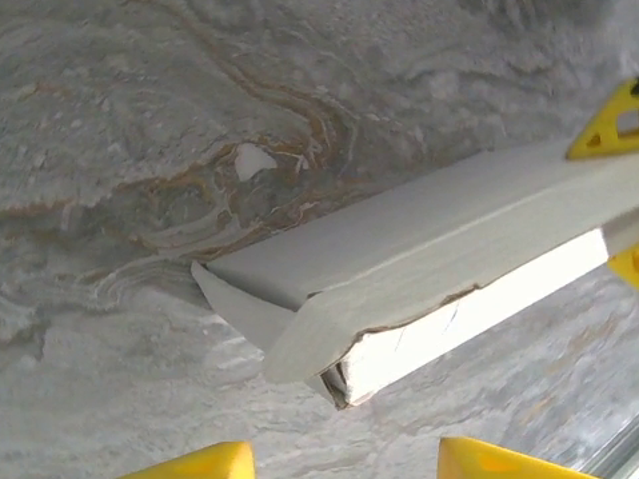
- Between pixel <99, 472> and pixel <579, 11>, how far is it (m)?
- roughly 0.417 metres
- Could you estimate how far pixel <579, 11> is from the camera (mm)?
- roughly 373 millimetres
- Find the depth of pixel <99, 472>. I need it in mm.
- roughly 237 millimetres
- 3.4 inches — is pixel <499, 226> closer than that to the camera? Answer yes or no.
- no
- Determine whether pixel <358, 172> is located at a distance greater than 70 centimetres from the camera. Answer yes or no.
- no
